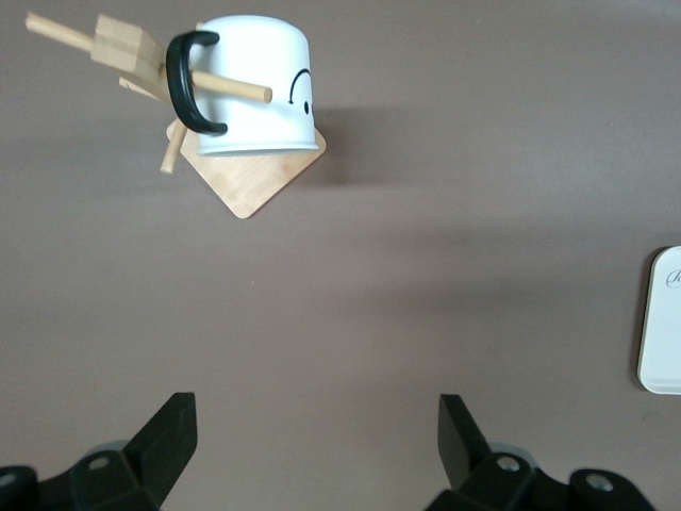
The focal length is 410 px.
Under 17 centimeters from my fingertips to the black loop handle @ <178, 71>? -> no
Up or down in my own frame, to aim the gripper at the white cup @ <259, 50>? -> up
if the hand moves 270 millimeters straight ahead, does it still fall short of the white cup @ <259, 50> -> no
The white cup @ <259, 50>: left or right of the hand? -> left
